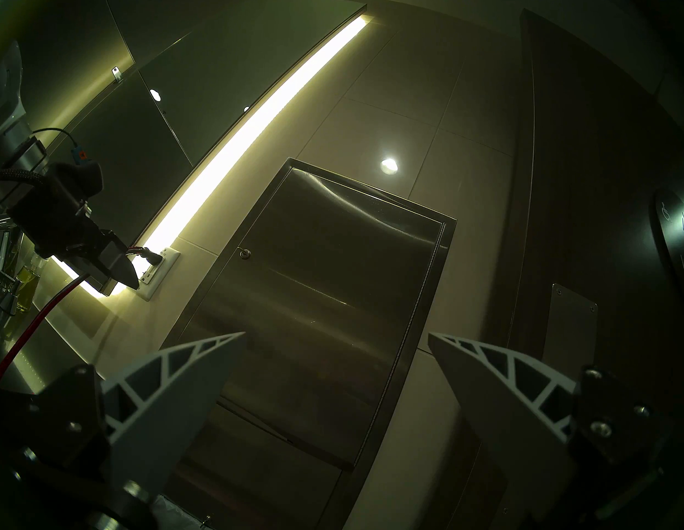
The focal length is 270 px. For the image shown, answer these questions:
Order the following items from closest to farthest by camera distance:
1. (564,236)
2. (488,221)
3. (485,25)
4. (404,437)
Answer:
(564,236) < (404,437) < (488,221) < (485,25)

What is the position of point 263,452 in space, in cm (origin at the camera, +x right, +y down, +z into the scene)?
(-13.1, 31.6, 41.2)

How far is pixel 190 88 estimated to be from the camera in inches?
28.79

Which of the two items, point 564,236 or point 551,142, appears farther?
point 551,142

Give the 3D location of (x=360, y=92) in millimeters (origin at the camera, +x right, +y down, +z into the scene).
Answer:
(57, -536, 784)

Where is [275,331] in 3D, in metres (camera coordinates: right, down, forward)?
(-0.124, 0.123, 0.491)

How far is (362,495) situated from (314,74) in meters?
1.107

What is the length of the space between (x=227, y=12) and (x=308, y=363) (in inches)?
59.72

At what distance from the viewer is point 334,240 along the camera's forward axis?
0.569m

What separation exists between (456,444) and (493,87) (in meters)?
1.071

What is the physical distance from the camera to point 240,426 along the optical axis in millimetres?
427

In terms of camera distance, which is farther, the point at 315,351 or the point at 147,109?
the point at 147,109

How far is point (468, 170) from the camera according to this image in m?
0.665

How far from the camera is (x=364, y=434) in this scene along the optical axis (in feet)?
1.402

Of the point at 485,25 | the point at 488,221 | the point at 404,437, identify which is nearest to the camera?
the point at 404,437

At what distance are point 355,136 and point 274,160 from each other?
22.8cm

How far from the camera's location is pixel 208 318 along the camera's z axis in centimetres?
49.6

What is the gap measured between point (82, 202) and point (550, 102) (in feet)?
2.763

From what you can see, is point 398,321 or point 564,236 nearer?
point 564,236

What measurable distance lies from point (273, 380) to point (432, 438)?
0.295 meters

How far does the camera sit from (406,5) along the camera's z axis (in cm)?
112.3

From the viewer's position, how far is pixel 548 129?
456 mm

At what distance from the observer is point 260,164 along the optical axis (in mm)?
658
